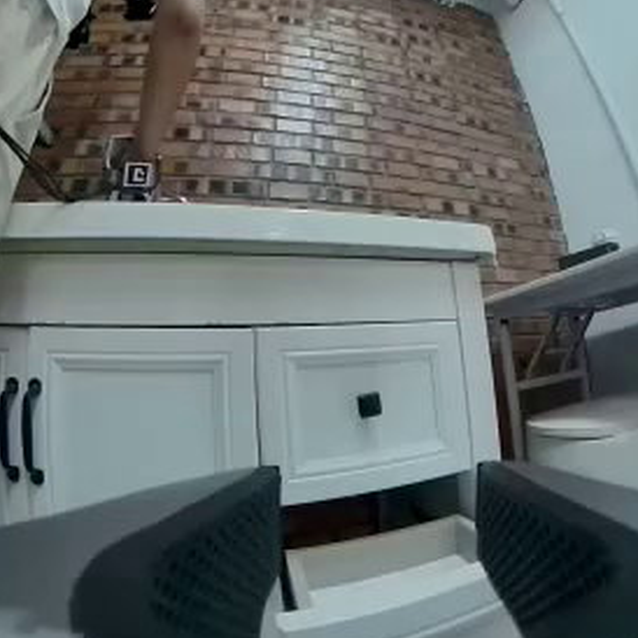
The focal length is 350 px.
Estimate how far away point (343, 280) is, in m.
0.470
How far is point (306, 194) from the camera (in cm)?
95.8
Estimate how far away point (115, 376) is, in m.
0.352
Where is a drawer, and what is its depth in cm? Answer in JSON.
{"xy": [359, 406], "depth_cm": 42.4}
